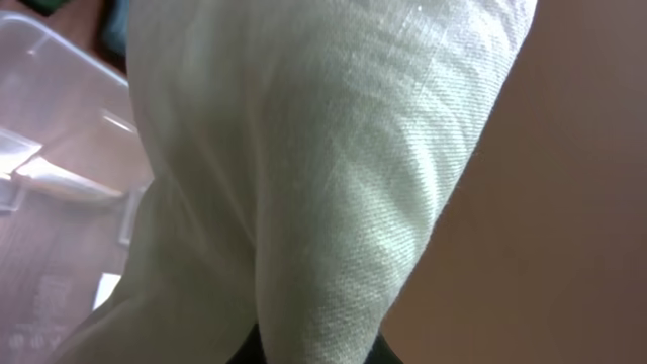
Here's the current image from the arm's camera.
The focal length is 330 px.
With the spot at pixel (x=64, y=251) set to zero depth, the spot at pixel (x=506, y=130) sits at 94 millimetres.
With the cloth seen at (x=334, y=173) set to zero depth, the container seen at (x=51, y=120) sits at 231 millimetres.
With the spot at pixel (x=29, y=261) set to zero depth, the spot at pixel (x=125, y=179) sits at 98 millimetres.
With the spot at pixel (x=110, y=284) set to zero depth, the spot at pixel (x=435, y=296) sits at 56 millimetres.
